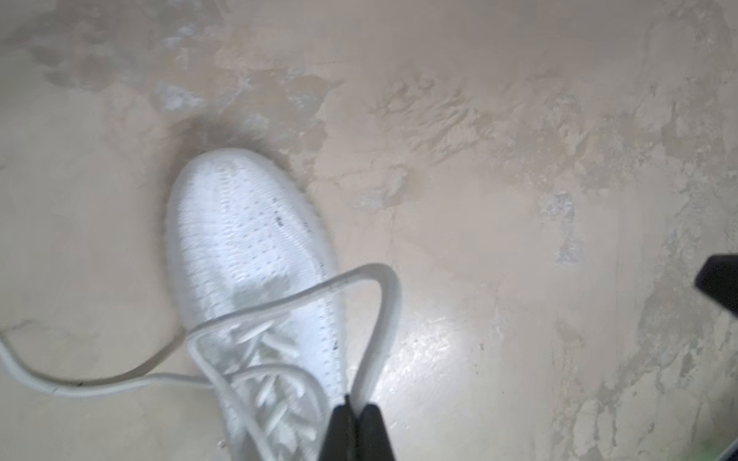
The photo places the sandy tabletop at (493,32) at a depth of 11.7 in.
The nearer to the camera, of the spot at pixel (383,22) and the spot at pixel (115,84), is the spot at pixel (115,84).
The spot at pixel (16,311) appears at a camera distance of 8.7 in.
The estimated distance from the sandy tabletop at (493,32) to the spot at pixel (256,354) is 10.3 in.
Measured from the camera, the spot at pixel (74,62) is 8.5 in away.
